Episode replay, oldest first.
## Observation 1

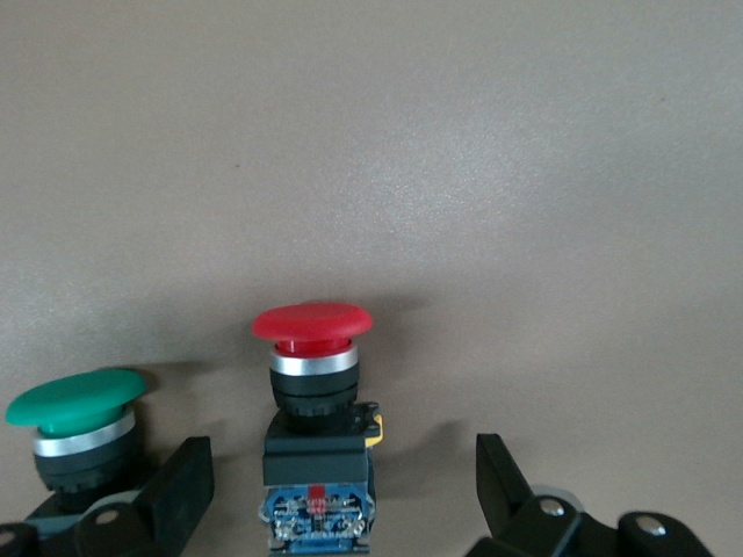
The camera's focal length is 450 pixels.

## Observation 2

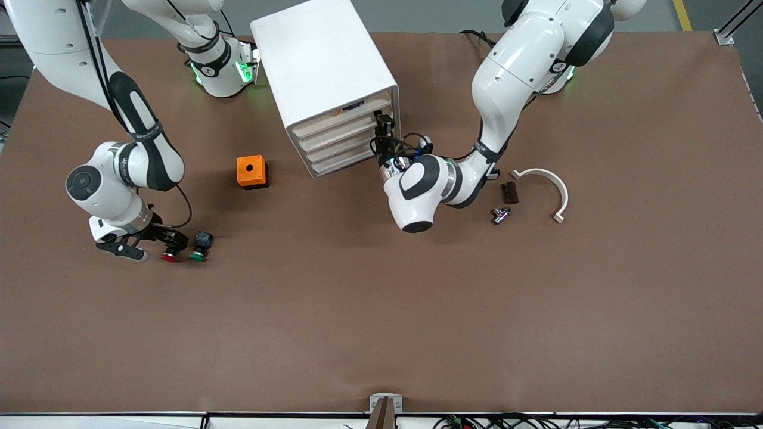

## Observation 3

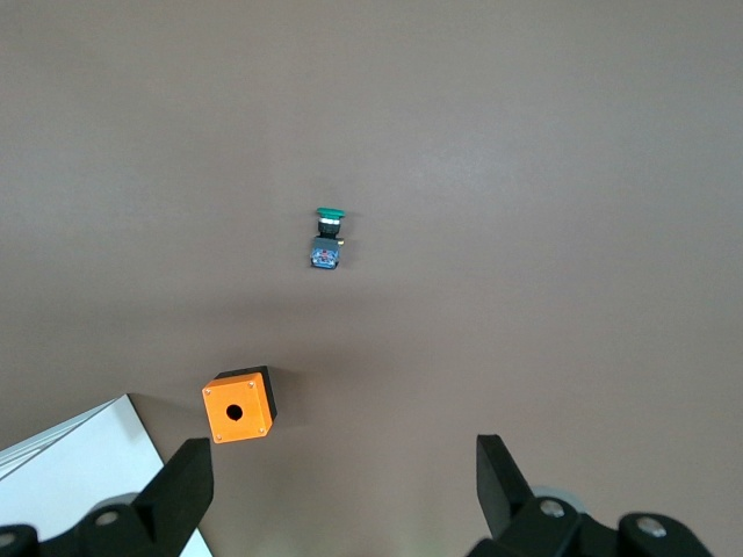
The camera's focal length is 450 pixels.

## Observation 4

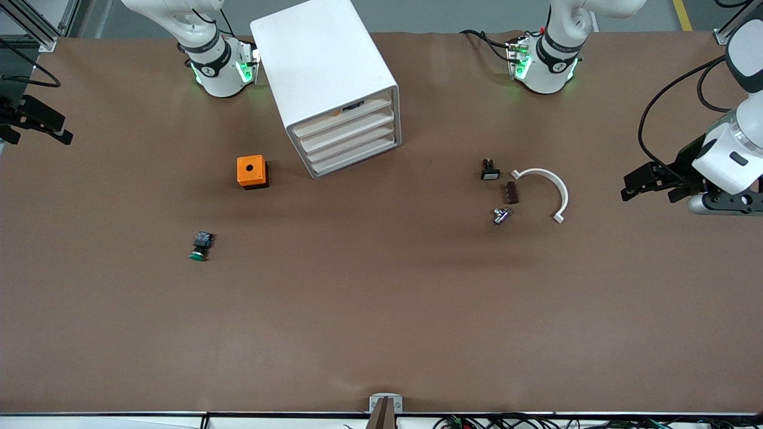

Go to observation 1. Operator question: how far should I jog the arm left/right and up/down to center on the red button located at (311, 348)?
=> Left 10 mm, then up 39 mm
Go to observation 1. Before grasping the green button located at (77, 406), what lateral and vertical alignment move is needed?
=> Left 84 mm, then up 22 mm
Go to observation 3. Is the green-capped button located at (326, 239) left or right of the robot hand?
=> Left
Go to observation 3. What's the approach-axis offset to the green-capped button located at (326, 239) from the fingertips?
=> About 441 mm
